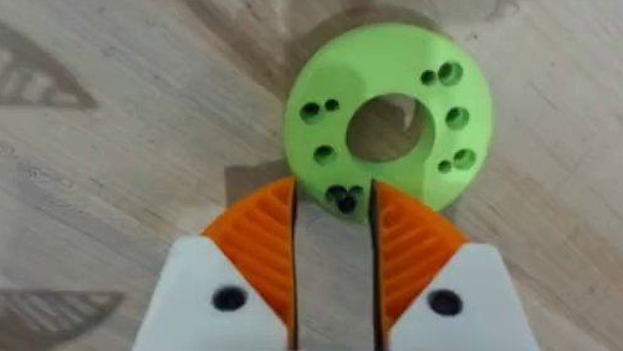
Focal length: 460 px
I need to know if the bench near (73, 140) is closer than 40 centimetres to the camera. Yes.
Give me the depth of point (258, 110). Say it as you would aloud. Twenty-one centimetres.
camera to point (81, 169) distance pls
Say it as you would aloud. Twenty-two centimetres.
